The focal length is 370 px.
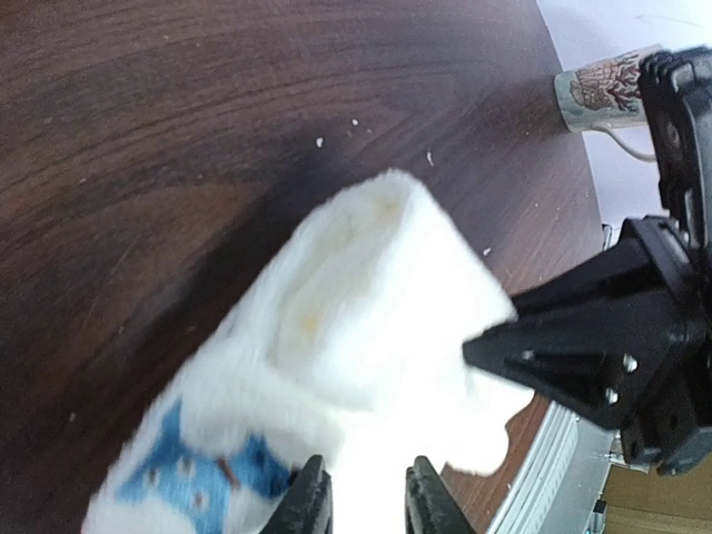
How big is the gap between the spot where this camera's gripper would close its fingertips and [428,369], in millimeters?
43

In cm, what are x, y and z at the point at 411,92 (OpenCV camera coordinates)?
(2.2, -9.0, 16.6)

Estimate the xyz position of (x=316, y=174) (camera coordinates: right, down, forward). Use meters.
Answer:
(-0.017, -0.037, 0.127)

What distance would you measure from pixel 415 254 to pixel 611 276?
78 millimetres

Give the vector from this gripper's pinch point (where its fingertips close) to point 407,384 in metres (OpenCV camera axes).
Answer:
(0.013, -0.019, 0.024)

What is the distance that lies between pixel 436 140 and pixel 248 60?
0.104 meters

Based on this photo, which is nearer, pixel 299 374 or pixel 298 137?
pixel 299 374

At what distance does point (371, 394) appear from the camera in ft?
0.351

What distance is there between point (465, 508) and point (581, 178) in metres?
0.391

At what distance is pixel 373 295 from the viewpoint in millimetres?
99

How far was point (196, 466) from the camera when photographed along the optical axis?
0.080 metres

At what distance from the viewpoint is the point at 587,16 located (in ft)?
1.178

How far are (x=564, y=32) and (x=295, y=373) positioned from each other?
553 millimetres

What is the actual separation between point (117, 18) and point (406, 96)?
0.129 m

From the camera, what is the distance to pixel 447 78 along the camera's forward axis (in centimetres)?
19.1

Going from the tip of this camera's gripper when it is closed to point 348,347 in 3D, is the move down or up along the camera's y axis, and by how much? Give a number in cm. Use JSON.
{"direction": "up", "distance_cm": 3.5}

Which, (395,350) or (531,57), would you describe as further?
(531,57)

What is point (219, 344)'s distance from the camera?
9.9 centimetres

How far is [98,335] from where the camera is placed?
0.078 meters

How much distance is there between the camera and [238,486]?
83 millimetres

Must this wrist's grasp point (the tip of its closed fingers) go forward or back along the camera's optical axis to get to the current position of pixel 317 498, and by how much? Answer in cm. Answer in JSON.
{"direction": "back", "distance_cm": 1.9}

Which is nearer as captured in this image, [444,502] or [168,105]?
[444,502]

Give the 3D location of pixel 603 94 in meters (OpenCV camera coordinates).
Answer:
(0.254, -0.197, 0.311)

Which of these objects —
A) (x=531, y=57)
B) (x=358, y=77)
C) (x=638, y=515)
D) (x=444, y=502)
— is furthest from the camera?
(x=638, y=515)

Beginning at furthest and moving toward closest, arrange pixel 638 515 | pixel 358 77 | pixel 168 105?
pixel 638 515
pixel 358 77
pixel 168 105

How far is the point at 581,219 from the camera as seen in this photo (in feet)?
1.257

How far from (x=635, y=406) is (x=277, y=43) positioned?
19.0 cm
